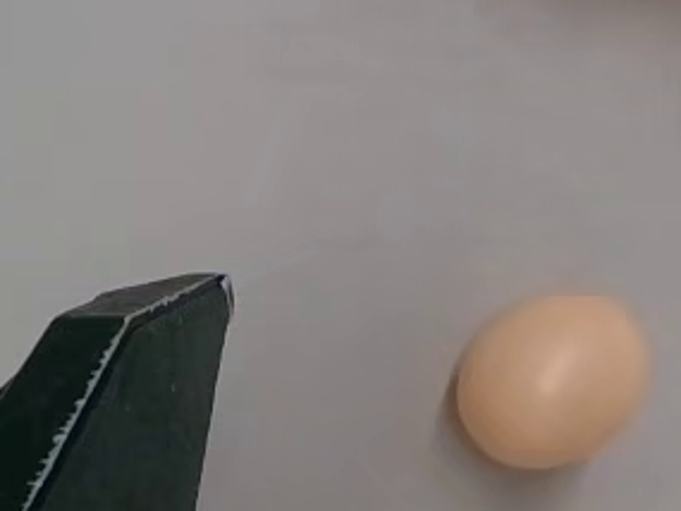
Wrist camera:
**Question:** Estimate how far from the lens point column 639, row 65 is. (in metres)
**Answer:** 0.248 meters.

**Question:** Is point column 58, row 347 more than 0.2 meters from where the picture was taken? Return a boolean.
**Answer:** False

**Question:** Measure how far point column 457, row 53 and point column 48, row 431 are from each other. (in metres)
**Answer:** 0.183 meters.

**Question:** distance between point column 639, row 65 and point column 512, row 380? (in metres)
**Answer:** 0.104 meters.

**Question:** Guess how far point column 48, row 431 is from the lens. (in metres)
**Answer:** 0.066 meters.

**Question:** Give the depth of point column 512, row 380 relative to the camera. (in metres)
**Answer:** 0.195 meters.

